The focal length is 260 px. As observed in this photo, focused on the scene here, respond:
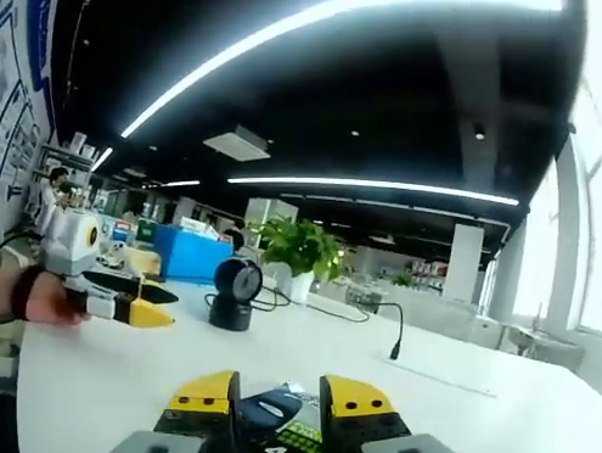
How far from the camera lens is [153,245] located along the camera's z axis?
757mm

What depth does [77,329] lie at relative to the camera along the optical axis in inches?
8.59

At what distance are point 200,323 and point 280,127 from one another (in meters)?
3.623

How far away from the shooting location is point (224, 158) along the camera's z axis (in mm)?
5047

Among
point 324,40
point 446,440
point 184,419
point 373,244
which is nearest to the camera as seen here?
point 184,419

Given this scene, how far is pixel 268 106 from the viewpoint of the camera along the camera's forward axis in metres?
3.209

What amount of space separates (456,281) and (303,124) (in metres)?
4.095

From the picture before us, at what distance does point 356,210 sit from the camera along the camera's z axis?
17.399 feet

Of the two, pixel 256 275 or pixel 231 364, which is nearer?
pixel 231 364

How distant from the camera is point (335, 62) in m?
2.217

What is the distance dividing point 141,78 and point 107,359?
4022 mm

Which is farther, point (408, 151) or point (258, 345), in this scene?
point (408, 151)

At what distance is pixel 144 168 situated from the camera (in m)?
5.478

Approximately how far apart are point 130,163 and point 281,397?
718.2cm

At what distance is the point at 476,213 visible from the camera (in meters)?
4.215

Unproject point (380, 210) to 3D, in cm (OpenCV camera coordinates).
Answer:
(161.0, -35.2, 510.1)

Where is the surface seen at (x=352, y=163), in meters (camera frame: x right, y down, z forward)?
(0.842, -1.041, 4.128)
